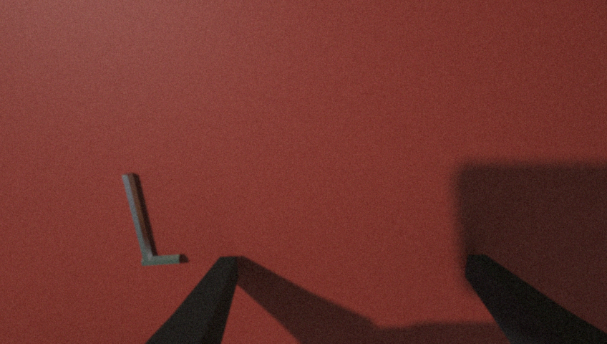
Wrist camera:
The photo places the hex key located at (142, 228) at a depth of 0.110 m.
The real-world distance between the hex key located at (142, 228) and the spot at pixel (139, 258) is approximately 0.014 m.
Seen from the camera, the spot at pixel (520, 249) lies at a depth of 0.117 m.
Straight-line distance, the spot at pixel (150, 128) to the spot at pixel (520, 249): 0.133 m.
The z-distance from the camera to the spot at pixel (487, 33) is 0.095 m.
As the crow flies, the spot at pixel (487, 33) to the spot at pixel (538, 27) is 0.015 m.
Between the spot at pixel (468, 82) and the spot at pixel (148, 308), the one lying at greater depth is the spot at pixel (148, 308).
